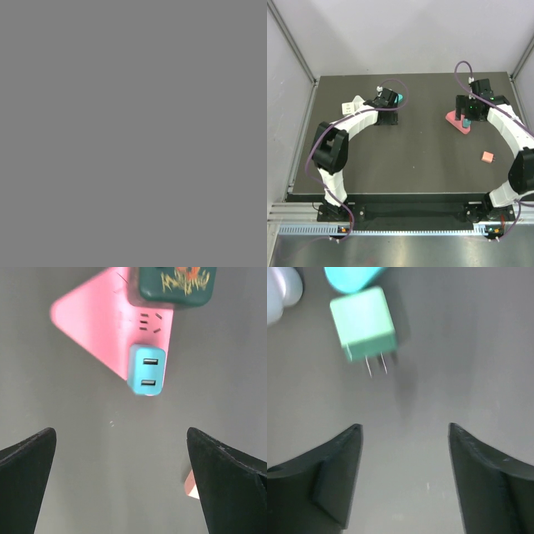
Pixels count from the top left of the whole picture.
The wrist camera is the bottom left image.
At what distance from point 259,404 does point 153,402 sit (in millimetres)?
133

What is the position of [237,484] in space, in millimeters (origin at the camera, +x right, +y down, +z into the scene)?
(40, 32, 83)

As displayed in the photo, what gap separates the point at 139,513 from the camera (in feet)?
1.07

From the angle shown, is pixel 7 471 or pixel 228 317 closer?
pixel 7 471

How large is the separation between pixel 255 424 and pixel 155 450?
5.18 inches

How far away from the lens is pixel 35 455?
11.3 centimetres

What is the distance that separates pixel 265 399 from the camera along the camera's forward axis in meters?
0.27

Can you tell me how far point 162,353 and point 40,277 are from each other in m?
0.17

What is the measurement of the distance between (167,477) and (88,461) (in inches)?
4.47

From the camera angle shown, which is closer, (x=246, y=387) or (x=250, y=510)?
(x=250, y=510)

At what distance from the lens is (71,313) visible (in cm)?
21.1

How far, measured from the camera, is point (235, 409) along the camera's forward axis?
0.909 ft

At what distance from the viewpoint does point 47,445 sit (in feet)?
0.42

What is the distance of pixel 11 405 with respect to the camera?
280 mm

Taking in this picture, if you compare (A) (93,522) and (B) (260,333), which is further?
(A) (93,522)

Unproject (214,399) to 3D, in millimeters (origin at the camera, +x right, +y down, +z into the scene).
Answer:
(100, -2, 274)

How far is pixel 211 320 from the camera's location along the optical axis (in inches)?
9.74

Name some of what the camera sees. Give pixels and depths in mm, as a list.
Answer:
- pink power strip (105,320): 215 mm
- dark green plug (174,286): 156 mm
- cyan USB adapter (146,370): 185 mm
